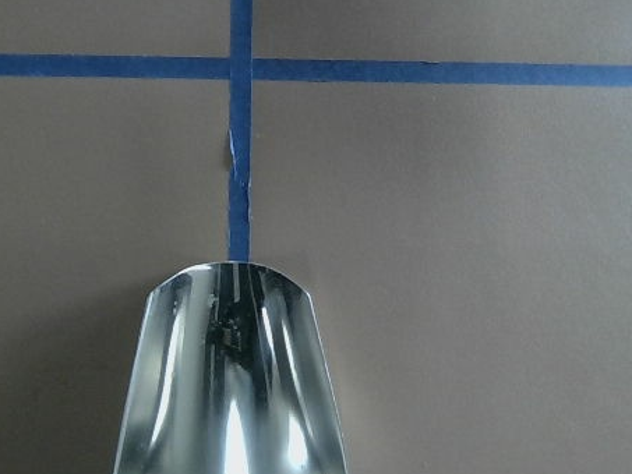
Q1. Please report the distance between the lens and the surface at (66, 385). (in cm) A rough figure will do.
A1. 29 cm.

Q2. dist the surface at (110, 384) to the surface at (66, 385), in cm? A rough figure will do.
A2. 2 cm.

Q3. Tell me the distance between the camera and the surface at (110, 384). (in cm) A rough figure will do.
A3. 29 cm.

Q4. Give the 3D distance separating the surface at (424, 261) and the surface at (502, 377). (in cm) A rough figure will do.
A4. 7 cm.

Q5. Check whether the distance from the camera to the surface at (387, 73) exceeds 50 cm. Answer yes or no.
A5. No.

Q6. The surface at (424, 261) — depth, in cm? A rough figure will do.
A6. 30 cm.

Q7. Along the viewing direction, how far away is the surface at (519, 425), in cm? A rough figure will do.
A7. 31 cm.

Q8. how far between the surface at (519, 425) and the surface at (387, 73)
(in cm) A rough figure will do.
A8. 18 cm.

